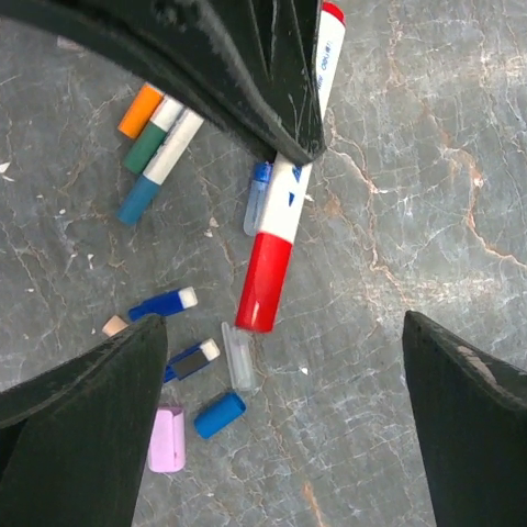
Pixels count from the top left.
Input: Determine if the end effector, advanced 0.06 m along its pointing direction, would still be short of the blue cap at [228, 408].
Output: Nope
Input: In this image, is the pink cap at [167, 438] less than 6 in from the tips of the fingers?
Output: Nope
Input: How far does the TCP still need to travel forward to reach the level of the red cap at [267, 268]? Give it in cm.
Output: ~1.3 cm
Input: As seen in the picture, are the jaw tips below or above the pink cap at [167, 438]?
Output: Above
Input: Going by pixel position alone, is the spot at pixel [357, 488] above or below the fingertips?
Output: Below
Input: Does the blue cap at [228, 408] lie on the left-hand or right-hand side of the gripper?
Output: Left
